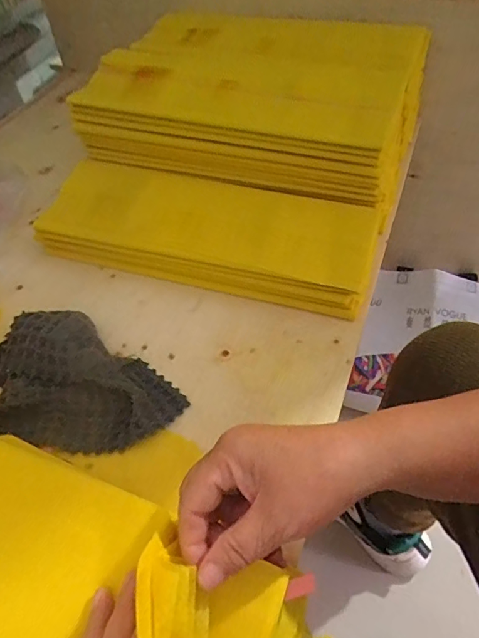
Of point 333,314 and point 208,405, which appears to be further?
point 333,314

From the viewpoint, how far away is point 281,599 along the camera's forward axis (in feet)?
0.859

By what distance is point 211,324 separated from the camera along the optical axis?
18.25 inches

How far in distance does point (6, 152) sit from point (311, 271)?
1.706 ft

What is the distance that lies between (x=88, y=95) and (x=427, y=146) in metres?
0.506

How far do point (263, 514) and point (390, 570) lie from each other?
56.9 cm

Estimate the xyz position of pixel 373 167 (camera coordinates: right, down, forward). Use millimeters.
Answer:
(135, -153, 464)

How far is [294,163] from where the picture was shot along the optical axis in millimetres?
491

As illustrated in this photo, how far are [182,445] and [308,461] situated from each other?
0.168 meters

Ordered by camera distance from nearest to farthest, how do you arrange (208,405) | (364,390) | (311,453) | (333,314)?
1. (311,453)
2. (208,405)
3. (333,314)
4. (364,390)

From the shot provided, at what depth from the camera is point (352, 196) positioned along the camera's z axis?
503mm

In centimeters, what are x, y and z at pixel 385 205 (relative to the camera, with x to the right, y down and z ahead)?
(16.2, -12.7, 51.0)

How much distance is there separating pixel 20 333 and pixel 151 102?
293mm

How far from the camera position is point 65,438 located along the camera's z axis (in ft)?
1.313

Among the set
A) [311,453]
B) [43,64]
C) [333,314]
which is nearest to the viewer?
[311,453]

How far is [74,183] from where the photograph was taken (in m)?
0.556

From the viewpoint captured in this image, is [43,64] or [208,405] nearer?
[208,405]

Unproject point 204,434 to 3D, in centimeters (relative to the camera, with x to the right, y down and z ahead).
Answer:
(-2.9, 9.7, 38.8)

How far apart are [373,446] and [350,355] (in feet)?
0.628

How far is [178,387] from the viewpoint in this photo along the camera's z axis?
41.9 centimetres

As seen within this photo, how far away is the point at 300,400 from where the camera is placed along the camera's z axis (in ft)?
1.334

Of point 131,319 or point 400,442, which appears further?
point 131,319

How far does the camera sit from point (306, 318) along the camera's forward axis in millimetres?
464
